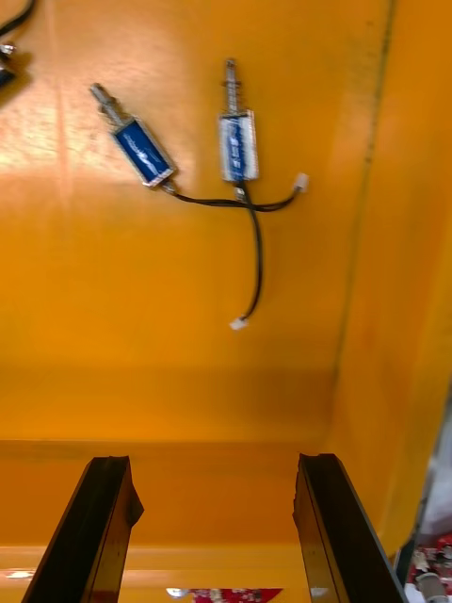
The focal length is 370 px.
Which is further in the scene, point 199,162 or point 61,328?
point 61,328

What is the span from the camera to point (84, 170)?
182 mm

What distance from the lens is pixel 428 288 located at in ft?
0.462

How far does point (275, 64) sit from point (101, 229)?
116mm

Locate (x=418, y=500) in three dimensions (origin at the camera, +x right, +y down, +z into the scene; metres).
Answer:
(0.094, 0.097, 0.170)

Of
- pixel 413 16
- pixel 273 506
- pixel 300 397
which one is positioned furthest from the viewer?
pixel 300 397

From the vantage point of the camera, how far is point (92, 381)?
21.8cm

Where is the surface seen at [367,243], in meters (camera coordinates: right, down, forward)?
(0.078, -0.025, 0.191)

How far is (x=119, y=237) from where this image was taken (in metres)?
0.193

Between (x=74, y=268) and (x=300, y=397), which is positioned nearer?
(x=74, y=268)

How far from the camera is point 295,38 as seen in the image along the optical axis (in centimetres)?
16.8

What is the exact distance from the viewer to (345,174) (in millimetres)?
187

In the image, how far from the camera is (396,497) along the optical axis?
0.168 metres

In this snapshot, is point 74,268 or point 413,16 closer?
point 413,16

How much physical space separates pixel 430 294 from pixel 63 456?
0.218m

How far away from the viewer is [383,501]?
171 millimetres

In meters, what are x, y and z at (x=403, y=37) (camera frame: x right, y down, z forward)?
(0.083, -0.113, 0.162)

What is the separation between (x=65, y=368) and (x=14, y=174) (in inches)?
4.28

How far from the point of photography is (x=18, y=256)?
0.194m

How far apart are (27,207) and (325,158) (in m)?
0.152

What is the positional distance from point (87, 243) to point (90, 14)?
0.103 metres

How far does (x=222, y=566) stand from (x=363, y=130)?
8.85 inches

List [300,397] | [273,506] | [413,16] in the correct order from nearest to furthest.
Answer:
[413,16] < [273,506] < [300,397]
